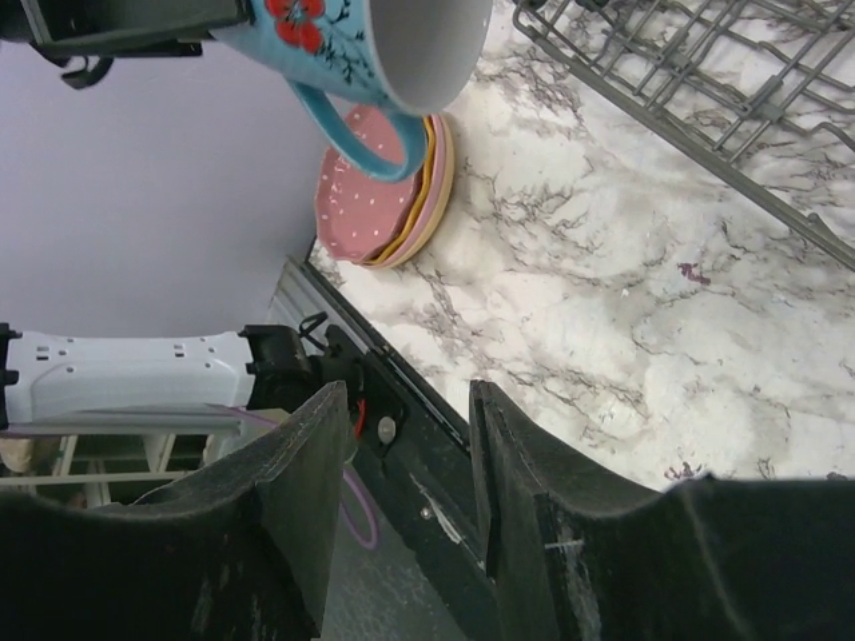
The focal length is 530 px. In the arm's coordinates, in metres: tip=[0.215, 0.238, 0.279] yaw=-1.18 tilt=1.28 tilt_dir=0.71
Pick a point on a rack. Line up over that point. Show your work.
Rack: pixel (657, 56)
Where the gripper would land: (742, 428)
Error right in the picture: about -0.009 m
Error up in the picture: about 0.278 m
Picture right, in the arm's axes = (cos(yaw), sin(yaw)) = (cos(-1.18), sin(-1.18)) = (0.381, -0.925)
Picture up, in the arm's axes = (-sin(yaw), cos(yaw)) = (0.925, 0.381)
Move = error right * picture right + error up * picture up = -0.009 * (0.381, -0.925) + 0.278 * (0.925, 0.381) = (0.254, 0.114) m
Goal = tip + move = (0.215, 0.238) + (0.254, 0.114) = (0.469, 0.352) m
Distance to move = sqrt(0.254^2 + 0.114^2) = 0.278 m
Lined up before moving (within 0.02 m)? 0.278 >= 0.02, so no
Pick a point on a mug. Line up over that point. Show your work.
Mug: pixel (402, 56)
Where the gripper would land: (742, 428)
Error right in the picture: about -0.018 m
Error up in the picture: about 0.137 m
Picture right, in the arm's axes = (cos(yaw), sin(yaw)) = (cos(-1.18), sin(-1.18)) = (0.381, -0.925)
Picture up, in the arm's axes = (-sin(yaw), cos(yaw)) = (0.925, 0.381)
Move = error right * picture right + error up * picture up = -0.018 * (0.381, -0.925) + 0.137 * (0.925, 0.381) = (0.120, 0.069) m
Goal = tip + move = (0.215, 0.238) + (0.120, 0.069) = (0.335, 0.307) m
Distance to move = sqrt(0.120^2 + 0.069^2) = 0.138 m
Lined up before moving (within 0.02 m)? 0.138 >= 0.02, so no
